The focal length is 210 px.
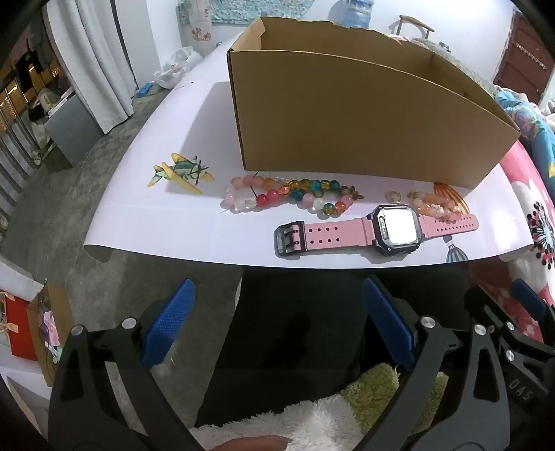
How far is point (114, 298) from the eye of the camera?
58.8cm

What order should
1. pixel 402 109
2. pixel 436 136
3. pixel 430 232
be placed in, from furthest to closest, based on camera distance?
pixel 430 232 > pixel 436 136 > pixel 402 109

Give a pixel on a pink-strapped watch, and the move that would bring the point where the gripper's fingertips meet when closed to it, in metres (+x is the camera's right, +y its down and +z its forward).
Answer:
(378, 229), offset (0.091, -0.027, 0.049)

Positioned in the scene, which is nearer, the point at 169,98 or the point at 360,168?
the point at 360,168

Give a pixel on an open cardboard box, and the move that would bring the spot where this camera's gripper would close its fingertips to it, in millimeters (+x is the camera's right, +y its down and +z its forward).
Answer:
(346, 114), offset (60, -129, 35)

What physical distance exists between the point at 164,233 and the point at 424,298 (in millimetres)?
289

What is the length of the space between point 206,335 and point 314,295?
0.561 metres

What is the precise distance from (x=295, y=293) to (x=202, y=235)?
109mm

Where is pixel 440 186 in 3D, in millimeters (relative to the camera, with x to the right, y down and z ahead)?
(229, -48, 235)

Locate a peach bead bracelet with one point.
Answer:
(438, 206)

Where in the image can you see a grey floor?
[69, 215]

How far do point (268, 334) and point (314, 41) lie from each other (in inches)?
16.01

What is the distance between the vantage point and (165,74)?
3.695 ft

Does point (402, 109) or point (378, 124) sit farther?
point (378, 124)

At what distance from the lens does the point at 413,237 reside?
173 mm

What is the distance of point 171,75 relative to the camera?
1.132 metres

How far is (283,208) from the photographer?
0.224 m

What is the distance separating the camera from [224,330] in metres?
0.591

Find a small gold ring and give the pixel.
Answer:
(394,196)

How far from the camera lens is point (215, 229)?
0.693 feet

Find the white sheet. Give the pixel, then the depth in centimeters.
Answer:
(172, 222), 21.2 centimeters

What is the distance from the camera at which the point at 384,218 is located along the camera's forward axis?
18.2cm

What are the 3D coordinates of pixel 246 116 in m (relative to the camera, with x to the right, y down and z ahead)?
(-0.029, -0.092, 0.171)
